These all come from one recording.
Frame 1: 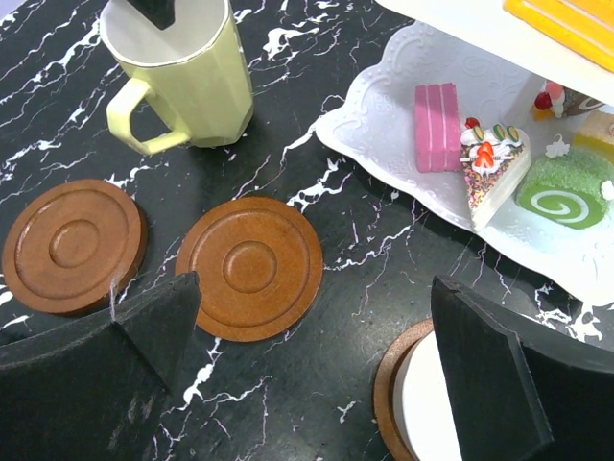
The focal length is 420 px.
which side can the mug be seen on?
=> Left.
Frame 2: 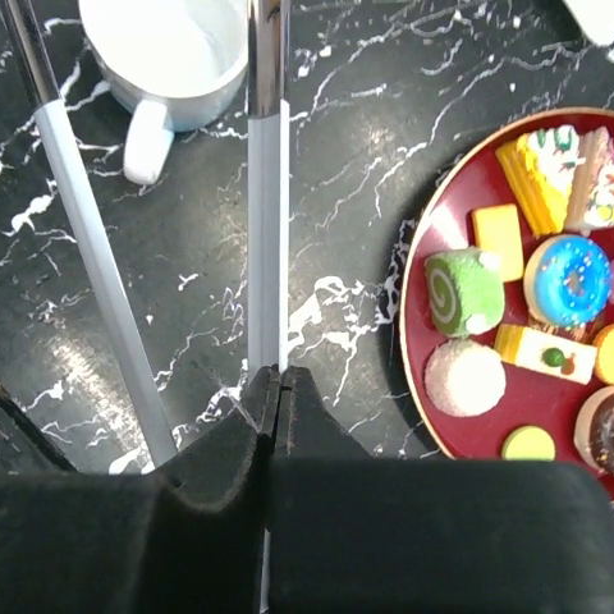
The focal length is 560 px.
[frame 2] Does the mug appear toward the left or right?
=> Left.
